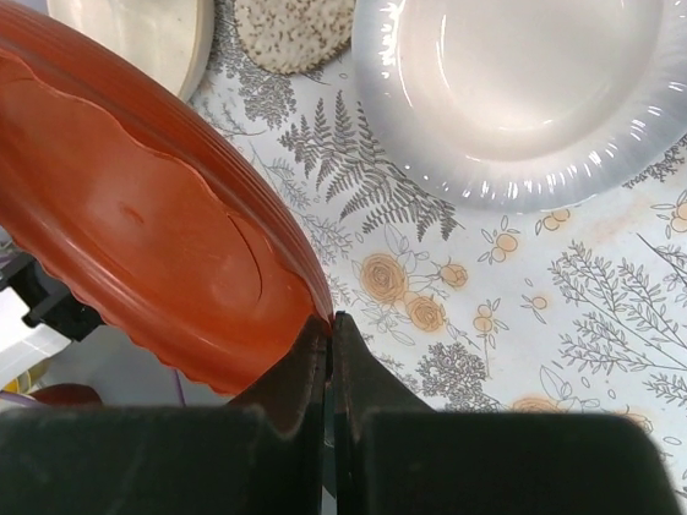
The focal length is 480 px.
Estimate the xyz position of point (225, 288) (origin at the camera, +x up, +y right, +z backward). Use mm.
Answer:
(-12, -45, -182)

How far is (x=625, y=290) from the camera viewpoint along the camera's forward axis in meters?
0.273

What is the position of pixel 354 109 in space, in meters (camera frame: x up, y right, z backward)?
(0.103, 0.008, -0.337)

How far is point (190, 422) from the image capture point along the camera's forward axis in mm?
34

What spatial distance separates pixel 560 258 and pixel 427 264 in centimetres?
8.7

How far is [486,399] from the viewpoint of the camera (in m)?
0.345

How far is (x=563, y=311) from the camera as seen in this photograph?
11.66 inches

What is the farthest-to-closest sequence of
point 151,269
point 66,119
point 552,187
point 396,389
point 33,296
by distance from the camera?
point 33,296 → point 552,187 → point 151,269 → point 66,119 → point 396,389

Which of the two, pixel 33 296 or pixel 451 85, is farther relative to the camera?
pixel 33 296

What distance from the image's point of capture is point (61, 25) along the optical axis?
11.0 cm

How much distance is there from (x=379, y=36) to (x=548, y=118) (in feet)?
0.345

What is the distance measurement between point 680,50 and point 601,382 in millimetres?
189

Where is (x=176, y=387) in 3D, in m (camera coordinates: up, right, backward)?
(-0.160, -0.205, -0.586)

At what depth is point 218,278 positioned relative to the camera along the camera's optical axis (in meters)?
0.180

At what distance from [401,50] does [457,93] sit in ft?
0.134

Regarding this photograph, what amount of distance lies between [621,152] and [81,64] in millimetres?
223

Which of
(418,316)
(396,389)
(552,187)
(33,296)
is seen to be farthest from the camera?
(33,296)

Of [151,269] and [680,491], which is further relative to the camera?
[680,491]

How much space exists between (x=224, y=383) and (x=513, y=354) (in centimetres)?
20.5

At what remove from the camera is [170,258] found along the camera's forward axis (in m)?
0.185

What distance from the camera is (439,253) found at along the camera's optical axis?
333mm

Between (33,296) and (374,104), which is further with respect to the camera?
(33,296)

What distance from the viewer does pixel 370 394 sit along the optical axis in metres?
0.084
